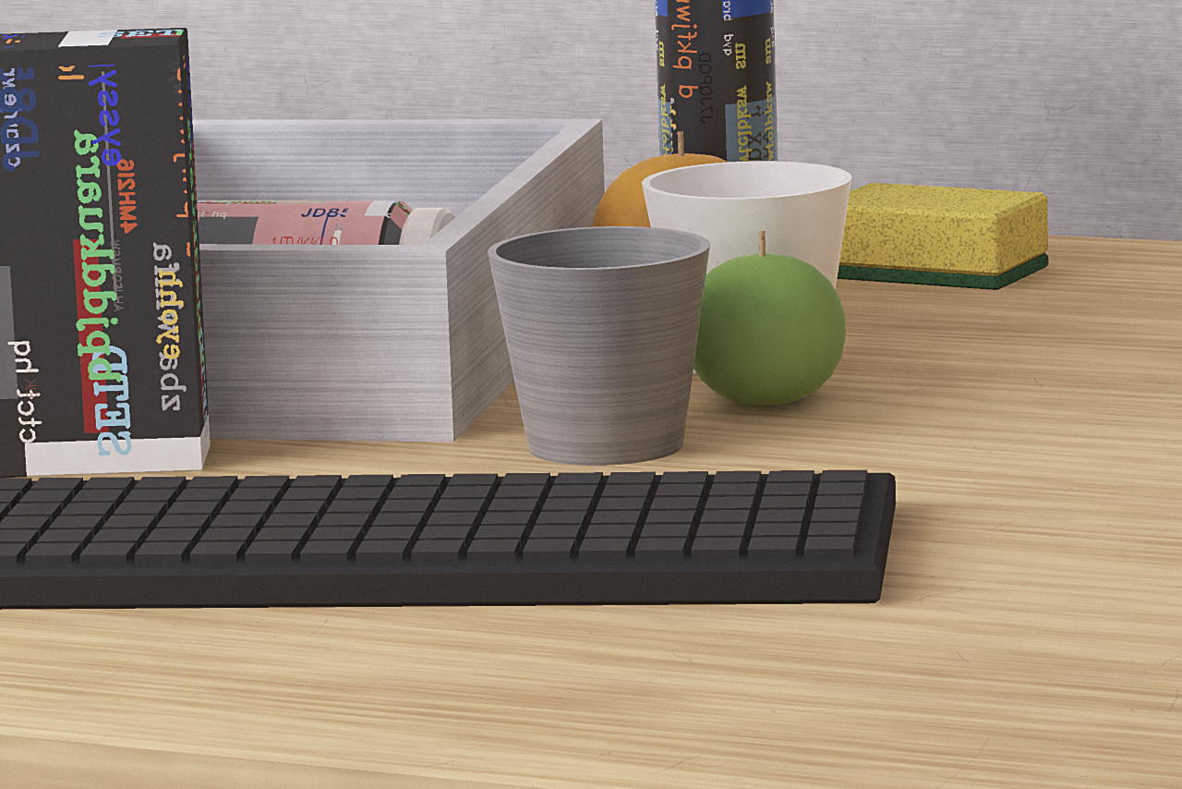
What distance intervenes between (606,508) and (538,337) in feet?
0.460

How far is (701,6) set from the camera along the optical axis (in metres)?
2.118

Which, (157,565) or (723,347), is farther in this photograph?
(723,347)

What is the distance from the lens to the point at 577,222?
2073 mm

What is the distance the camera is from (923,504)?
173.0 centimetres

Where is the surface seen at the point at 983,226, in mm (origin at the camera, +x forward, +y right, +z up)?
(2093, 171, 73)

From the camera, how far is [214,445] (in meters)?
1.860

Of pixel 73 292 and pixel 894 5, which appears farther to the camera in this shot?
pixel 894 5

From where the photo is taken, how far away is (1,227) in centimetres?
179.8

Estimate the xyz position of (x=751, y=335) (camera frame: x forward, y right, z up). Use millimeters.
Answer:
(1861, 62, 23)

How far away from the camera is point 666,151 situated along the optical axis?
2.146 m

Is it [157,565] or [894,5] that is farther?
[894,5]

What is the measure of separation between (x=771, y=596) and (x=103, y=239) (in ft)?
1.105

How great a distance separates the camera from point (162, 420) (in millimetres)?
1815

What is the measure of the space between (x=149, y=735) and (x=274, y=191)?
695 millimetres

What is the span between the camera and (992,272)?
2096 mm

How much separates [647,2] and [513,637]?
40.23 inches
